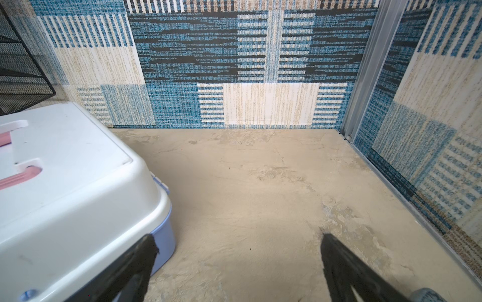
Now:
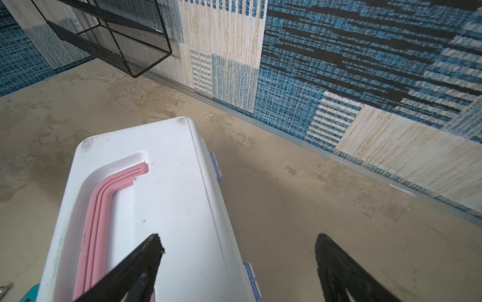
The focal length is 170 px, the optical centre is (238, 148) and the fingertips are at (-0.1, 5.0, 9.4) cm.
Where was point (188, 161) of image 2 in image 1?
[74, 115]
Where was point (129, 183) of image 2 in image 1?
[5, 140]
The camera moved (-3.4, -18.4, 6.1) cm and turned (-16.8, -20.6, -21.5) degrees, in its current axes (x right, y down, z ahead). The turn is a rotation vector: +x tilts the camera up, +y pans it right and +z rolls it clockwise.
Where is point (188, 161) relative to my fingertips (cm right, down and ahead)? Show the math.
Match in image 1: (74, 115)
Lens distortion: small
With the camera's turn undone = (74, 115) rotated by (16.8, 20.6, 21.5) degrees = (178, 29)
Parallax in y = 29 − 161 = -132 px
Pixels from centre = 29 − 148 = -119 px
Depth = (focal length × move down − pixels from centre × move ahead) / parallax = (170 × (-18.4) − (-119) × 6.1) / (-132) = (-3128 − (-725.9)) / (-132) = -2402.1 / (-132) = 18.2 cm
Right of the camera ≈ -5.3 cm
Down from the camera ≈ 1.2 cm
From the fingertips = (right, down, depth) − fingertips = (-5.3, 1.2, 18.2) − (-0.1, 5.0, 9.4) = (-5.2, -3.8, 8.8) cm
Between the fingers? no
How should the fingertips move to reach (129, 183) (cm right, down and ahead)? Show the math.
Match in image 1: (5, 140)
Lens distortion: small
With the camera's turn undone = (5, 140) rotated by (16.8, 20.6, 21.5) degrees = (133, 40)
Parallax in y = 40 − 183 = -143 px
Pixels from centre = 40 − 148 = -108 px
Depth = (focal length × move down − pixels from centre × move ahead) / parallax = (170 × (-18.4) − (-108) × 6.1) / (-143) = (-3128 − (-658.8)) / (-143) = -2469.2 / (-143) = 17.3 cm
Right of the camera ≈ -11.1 cm
Down from the camera ≈ 3.3 cm
From the fingertips = (right, down, depth) − fingertips = (-11.1, 3.3, 17.3) − (-0.1, 5.0, 9.4) = (-11.0, -1.7, 7.9) cm
Between the fingers? no
